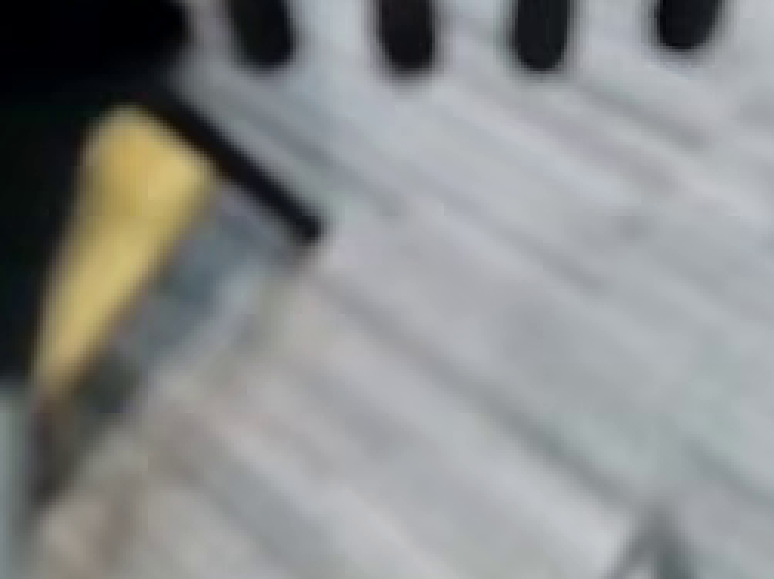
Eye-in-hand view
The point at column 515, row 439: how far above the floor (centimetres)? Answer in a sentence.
It's 0.0 centimeters up.
